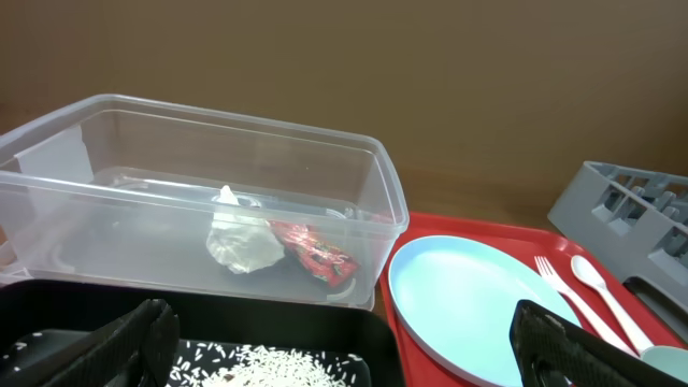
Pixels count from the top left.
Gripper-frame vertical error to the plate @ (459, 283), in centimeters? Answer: For the arm to point straight at the plate @ (459, 283), its up/down shift in the gripper frame is 17.7 centimeters down.
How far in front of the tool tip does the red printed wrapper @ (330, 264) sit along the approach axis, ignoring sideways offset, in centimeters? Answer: 15.7 centimeters.
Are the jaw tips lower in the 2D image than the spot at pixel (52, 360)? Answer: No.
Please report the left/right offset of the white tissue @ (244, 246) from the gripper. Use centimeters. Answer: Should be 7.7 centimeters left.
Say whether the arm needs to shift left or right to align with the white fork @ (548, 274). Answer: Going by the photo, right.
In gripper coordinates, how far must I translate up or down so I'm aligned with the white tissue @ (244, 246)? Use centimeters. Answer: The TCP, moving up or down in the end effector's frame to center on the white tissue @ (244, 246), needs to go 8.1 centimeters down.
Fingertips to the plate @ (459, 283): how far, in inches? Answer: The plate @ (459, 283) is 12.2 inches away.
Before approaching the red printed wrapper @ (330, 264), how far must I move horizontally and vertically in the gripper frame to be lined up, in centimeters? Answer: Move the gripper 1.1 centimeters left and 10.2 centimeters down.
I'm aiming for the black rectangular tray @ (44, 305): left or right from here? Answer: Left, as far as I can tell.
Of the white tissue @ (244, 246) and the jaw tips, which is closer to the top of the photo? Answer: The white tissue @ (244, 246) is nearer the top of the photo than the jaw tips.
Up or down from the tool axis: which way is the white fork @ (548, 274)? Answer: For pointing at the white fork @ (548, 274), the required vertical shift in the end effector's frame is down.
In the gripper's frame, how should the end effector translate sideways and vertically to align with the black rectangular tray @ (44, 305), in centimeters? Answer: It's 20.8 centimeters left and 10.2 centimeters down.
